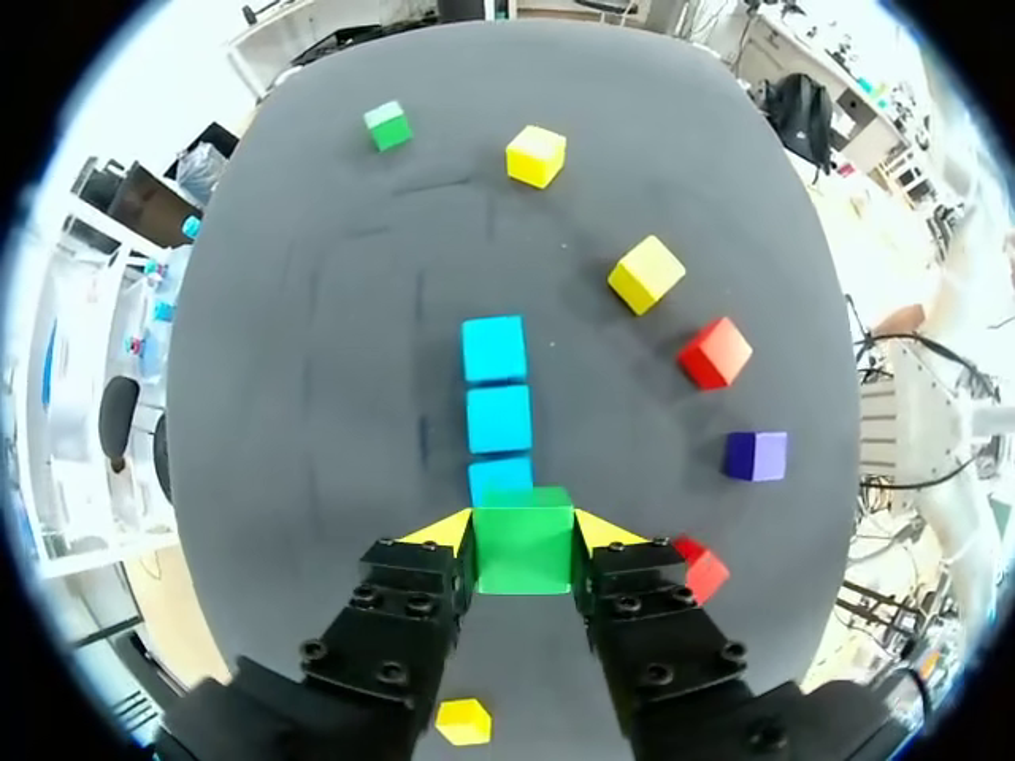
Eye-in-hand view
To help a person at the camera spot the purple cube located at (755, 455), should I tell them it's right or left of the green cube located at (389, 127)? right
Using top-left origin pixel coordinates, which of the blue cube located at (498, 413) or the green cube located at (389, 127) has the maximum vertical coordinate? the blue cube
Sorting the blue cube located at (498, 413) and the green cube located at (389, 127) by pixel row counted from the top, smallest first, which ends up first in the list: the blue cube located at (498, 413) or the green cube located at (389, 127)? the green cube
